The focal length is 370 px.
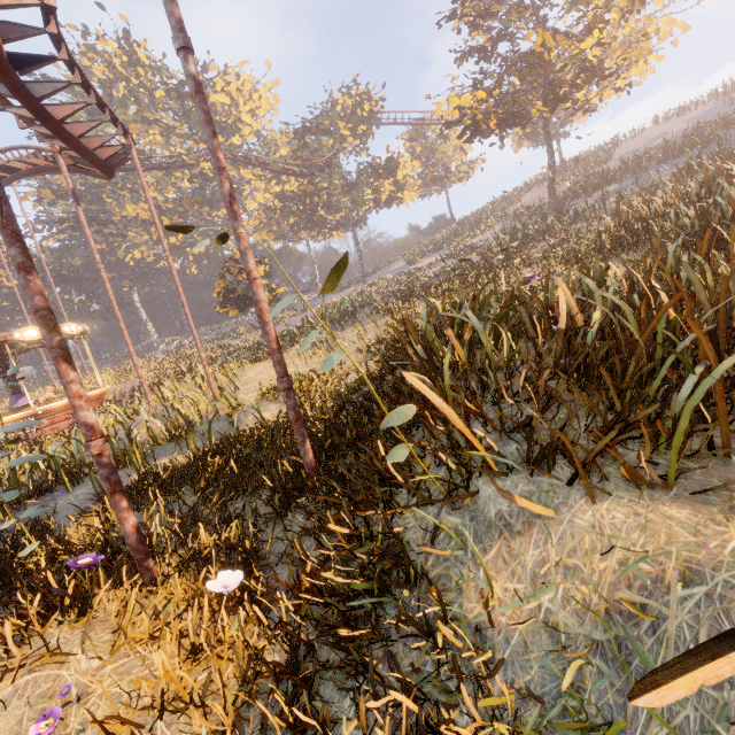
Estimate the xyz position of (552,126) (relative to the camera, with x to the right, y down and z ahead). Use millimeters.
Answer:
(19225, -24940, 38094)

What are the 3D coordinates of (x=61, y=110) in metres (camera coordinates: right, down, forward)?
(-7.84, -6.58, 9.41)

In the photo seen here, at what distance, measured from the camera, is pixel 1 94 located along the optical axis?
8453mm

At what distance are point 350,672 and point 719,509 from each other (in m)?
2.48

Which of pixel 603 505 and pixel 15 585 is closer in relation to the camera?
pixel 603 505

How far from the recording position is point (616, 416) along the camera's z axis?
9.06ft

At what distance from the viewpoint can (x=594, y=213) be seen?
2070cm

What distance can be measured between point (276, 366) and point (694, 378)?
4034mm

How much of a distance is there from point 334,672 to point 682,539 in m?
2.23

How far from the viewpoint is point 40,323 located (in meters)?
3.57

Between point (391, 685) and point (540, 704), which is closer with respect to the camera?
point (540, 704)

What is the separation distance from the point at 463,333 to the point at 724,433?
321 centimetres

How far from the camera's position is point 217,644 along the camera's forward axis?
3.14m

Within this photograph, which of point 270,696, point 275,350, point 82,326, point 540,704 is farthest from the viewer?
point 82,326

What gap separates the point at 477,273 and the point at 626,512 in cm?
1775

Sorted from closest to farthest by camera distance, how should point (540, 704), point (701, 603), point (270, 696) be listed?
point (701, 603) → point (540, 704) → point (270, 696)

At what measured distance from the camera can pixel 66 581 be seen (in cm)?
417

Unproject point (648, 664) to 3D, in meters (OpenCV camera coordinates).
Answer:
(1.31, 1.39, 1.72)

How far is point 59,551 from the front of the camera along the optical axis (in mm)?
5578

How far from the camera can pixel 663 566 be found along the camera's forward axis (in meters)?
1.79

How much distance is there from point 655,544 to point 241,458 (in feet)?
21.3

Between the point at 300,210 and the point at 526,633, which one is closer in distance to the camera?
the point at 526,633

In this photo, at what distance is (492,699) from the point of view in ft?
6.11
